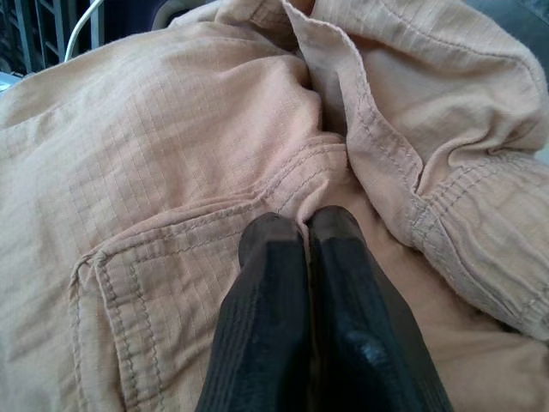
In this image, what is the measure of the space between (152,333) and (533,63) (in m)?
0.111

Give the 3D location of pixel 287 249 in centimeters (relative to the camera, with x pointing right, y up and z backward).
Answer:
(0.2, -1.0, -7.2)

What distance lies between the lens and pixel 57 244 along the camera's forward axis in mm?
95

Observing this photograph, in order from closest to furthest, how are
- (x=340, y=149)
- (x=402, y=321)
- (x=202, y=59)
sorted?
(x=402, y=321), (x=340, y=149), (x=202, y=59)

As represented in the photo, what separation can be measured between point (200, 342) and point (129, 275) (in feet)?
0.078

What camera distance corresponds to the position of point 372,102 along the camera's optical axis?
9.8 cm

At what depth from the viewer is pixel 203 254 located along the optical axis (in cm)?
9.6

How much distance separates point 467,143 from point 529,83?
19 millimetres

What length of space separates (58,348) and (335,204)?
8.0 centimetres

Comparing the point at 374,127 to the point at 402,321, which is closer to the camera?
the point at 402,321

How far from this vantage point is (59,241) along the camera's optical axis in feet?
0.314

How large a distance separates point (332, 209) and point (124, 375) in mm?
62

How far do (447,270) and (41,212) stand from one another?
114mm

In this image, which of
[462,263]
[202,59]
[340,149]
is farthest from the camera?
[202,59]

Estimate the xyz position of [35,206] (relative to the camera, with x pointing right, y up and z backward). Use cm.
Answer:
(-7.1, -0.2, -10.2)

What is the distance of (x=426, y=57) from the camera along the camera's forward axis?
9.3cm

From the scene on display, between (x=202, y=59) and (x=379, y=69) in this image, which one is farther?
(x=202, y=59)

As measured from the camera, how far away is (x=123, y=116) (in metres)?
0.112

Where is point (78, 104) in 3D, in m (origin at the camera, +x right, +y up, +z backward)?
(-0.072, 0.034, -0.125)

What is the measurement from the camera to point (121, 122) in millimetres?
111

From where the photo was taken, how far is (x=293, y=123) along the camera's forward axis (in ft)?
0.369

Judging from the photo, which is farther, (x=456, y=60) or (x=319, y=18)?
(x=319, y=18)

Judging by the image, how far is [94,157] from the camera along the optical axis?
0.350 ft
